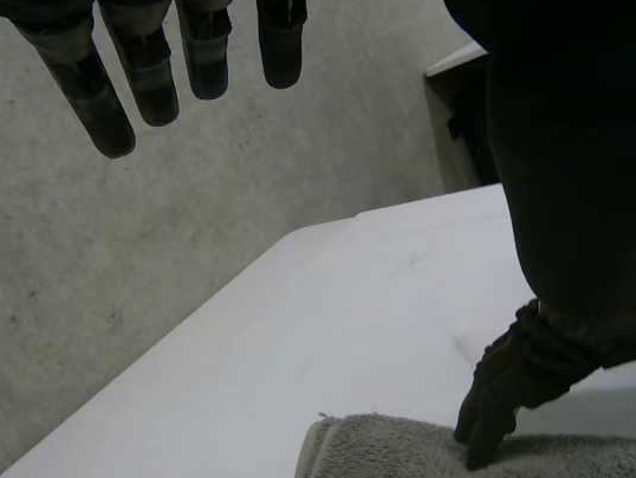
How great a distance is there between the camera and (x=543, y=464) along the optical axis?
10.47 inches

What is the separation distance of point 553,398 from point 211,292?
0.655 metres

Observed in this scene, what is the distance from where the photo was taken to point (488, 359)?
0.910 ft

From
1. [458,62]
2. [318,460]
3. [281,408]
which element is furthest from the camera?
[458,62]

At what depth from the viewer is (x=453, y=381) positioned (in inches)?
14.66

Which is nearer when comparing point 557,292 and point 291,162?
point 557,292

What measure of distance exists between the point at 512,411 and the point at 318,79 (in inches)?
41.49

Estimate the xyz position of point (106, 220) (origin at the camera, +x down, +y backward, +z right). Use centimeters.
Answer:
(-2.8, -69.4, -32.3)

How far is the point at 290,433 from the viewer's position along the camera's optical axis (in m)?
0.387

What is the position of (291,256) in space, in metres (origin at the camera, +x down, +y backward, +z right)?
(0.032, -0.845, -0.049)

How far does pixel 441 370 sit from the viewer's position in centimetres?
38.9

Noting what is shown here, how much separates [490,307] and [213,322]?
0.416 m

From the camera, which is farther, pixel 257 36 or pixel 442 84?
pixel 442 84

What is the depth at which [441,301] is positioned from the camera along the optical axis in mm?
492

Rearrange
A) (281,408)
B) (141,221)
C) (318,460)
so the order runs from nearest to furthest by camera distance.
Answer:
(318,460), (281,408), (141,221)

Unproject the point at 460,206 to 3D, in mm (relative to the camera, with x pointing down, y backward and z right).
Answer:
(-49, -712, 214)

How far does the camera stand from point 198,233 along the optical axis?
82.5 centimetres

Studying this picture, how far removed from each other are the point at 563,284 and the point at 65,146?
671mm

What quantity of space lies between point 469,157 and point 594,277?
1.816 metres

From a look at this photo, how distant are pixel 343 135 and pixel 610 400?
3.354 feet

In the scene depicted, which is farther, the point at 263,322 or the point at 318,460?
the point at 263,322

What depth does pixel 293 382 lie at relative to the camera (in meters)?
0.459

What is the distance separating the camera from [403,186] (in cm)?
147.7
